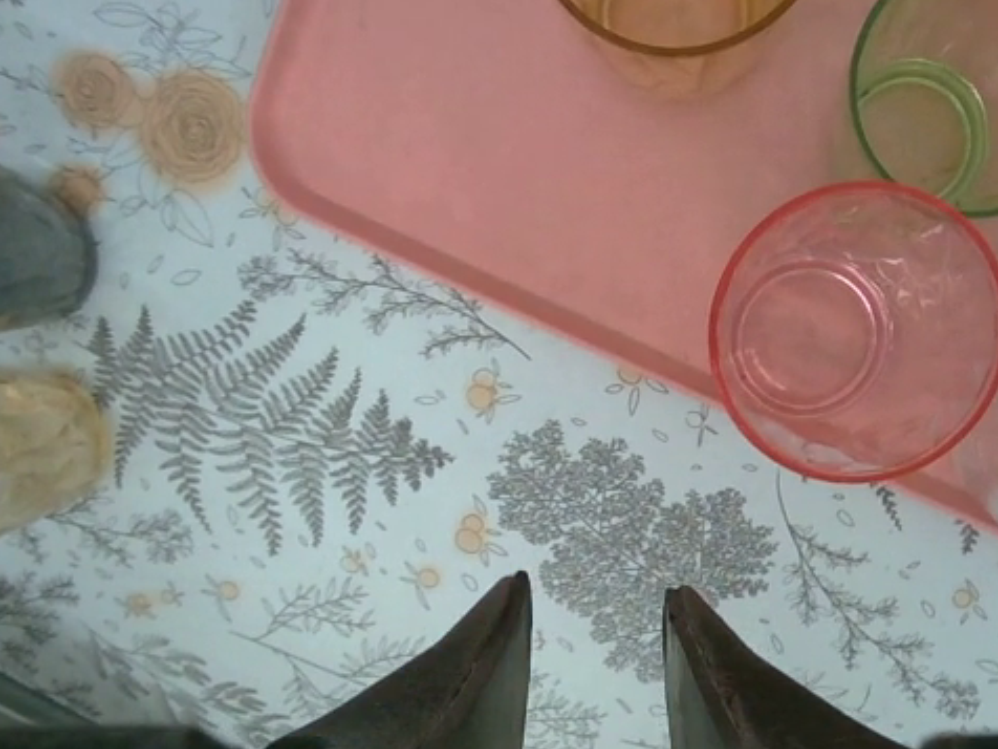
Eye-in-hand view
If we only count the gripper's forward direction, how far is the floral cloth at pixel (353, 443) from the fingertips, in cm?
15.3 centimeters
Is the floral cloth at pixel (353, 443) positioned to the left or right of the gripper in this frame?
Left
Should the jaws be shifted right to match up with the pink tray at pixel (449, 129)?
No
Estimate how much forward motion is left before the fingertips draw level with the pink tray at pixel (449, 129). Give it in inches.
8.9 inches
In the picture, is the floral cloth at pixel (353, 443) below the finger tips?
No
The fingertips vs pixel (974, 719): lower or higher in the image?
Higher
